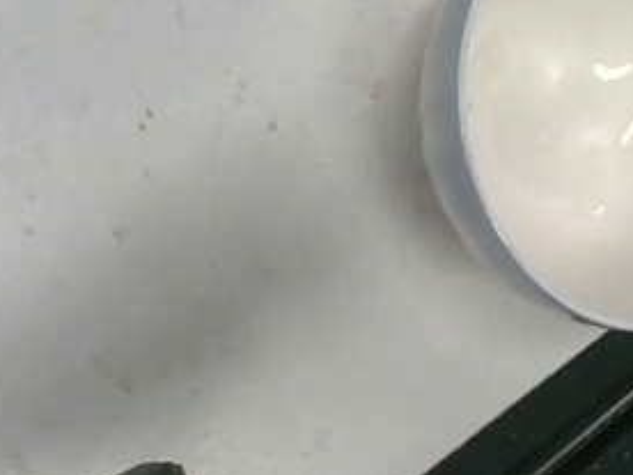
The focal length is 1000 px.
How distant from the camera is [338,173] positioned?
0.295 m

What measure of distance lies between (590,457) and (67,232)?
0.181m

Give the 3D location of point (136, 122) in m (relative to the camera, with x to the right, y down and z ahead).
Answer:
(-0.045, -0.029, 0.276)

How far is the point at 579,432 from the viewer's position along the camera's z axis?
325mm

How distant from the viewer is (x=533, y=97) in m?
0.315

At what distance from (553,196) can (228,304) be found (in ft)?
0.362

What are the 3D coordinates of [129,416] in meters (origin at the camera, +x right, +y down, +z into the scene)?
(-0.048, 0.048, 0.274)

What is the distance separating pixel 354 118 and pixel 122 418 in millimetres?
106

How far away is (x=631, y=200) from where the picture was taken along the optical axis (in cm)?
31.6

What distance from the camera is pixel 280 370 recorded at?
11.34 inches

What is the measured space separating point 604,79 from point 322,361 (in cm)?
13.0

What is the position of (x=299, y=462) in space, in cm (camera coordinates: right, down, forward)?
(-0.5, 6.5, 28.9)

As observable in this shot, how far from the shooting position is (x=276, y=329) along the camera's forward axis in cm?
28.8

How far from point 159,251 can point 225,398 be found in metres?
0.044

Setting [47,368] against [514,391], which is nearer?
[47,368]

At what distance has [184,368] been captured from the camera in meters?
0.279

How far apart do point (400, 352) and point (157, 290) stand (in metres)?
0.073

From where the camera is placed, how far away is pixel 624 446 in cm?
32.9

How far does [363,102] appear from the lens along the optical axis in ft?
0.976
